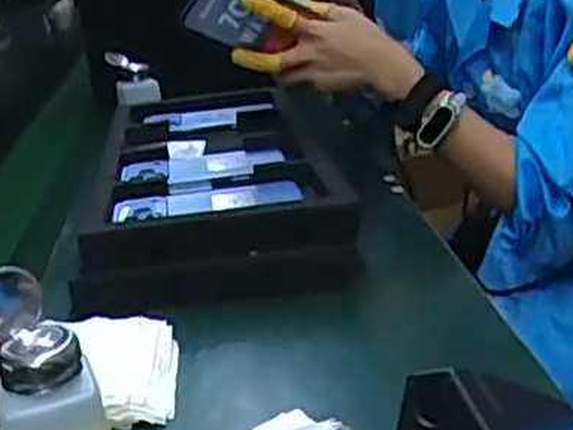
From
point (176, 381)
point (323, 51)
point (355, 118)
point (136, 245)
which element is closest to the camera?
point (176, 381)

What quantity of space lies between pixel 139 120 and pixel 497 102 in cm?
41.2

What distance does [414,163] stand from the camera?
4.064 ft

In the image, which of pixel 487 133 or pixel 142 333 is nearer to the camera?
pixel 142 333

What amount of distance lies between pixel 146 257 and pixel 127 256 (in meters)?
0.015

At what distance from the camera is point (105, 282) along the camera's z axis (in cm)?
66.8

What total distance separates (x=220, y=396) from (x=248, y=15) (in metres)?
0.402

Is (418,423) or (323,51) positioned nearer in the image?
(418,423)

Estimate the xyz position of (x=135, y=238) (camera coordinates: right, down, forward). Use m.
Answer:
(-0.115, 0.018, 0.648)

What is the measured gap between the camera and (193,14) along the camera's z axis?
82.3cm

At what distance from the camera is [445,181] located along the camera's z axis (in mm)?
1272

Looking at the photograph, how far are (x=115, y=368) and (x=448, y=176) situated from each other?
796mm

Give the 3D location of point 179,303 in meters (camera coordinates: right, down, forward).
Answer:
(-0.085, 0.070, 0.676)

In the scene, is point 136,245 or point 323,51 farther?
point 323,51

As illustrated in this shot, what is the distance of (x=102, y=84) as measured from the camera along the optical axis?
4.259ft

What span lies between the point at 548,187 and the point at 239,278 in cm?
28.3

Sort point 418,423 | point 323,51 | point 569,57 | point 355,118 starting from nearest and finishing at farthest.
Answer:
point 418,423
point 569,57
point 323,51
point 355,118

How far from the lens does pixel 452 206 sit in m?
1.345

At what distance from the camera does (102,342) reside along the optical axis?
1.888 ft

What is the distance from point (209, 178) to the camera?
0.784 metres

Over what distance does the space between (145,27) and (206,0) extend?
1.975 feet

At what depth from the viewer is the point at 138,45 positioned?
1.398m

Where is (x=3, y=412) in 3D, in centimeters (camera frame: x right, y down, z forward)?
(-13.2, 9.3, 39.3)
